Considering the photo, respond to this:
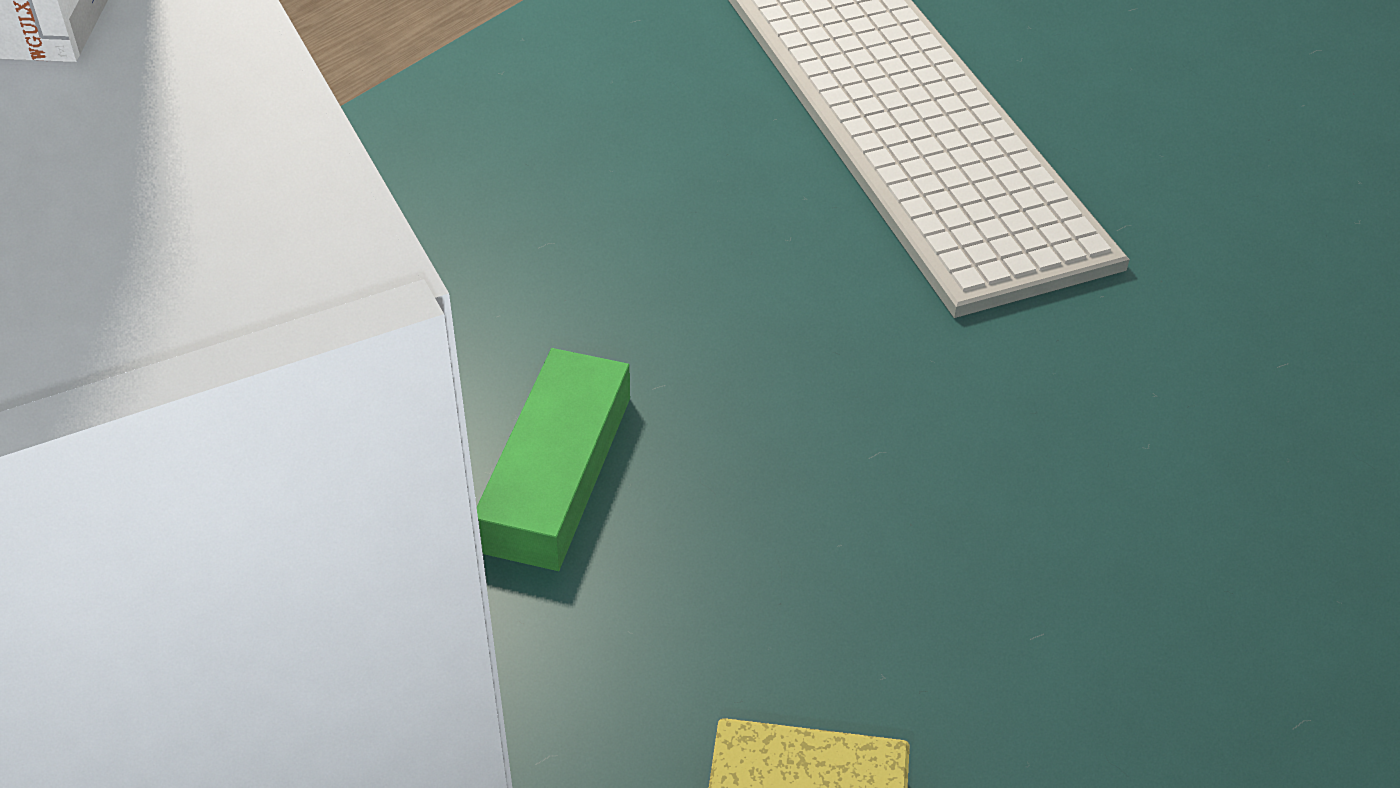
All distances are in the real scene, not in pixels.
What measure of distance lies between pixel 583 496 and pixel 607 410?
0.182ft

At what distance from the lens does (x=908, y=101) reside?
1.23 metres

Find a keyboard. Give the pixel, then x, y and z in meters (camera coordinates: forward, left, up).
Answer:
[933, 151], at (1.186, -0.165, 0.172)

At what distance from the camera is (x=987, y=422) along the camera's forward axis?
3.383 feet

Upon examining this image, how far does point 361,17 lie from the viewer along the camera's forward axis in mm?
2516

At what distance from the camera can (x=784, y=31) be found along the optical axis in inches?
50.54

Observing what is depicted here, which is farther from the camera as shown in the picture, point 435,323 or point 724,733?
point 724,733

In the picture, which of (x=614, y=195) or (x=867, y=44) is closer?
(x=614, y=195)

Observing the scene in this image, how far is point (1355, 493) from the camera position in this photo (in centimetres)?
99.6

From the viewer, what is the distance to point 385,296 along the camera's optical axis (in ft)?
1.22

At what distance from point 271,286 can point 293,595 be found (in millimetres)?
81

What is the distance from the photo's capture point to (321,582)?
410 millimetres

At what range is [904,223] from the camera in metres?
1.14

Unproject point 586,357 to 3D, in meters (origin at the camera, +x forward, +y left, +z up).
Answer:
(1.020, 0.069, 0.022)

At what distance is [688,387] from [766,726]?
27.0 centimetres

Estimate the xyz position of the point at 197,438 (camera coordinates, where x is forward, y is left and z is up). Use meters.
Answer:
(0.359, 0.108, -0.010)

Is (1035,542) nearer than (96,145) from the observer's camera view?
No

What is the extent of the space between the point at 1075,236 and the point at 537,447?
404 mm
